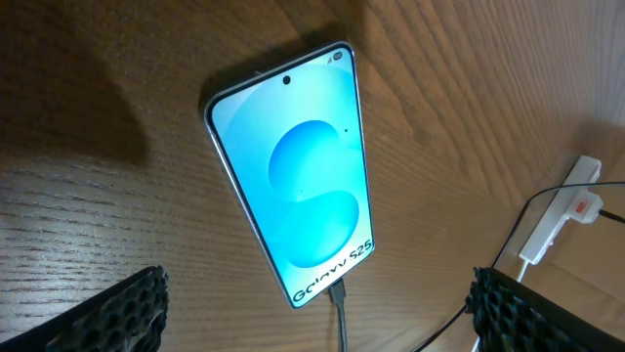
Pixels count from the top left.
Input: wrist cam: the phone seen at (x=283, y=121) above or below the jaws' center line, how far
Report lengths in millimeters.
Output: 34 mm up
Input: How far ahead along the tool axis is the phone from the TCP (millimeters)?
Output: 58 mm
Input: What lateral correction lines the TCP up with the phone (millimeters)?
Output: 12 mm to the left
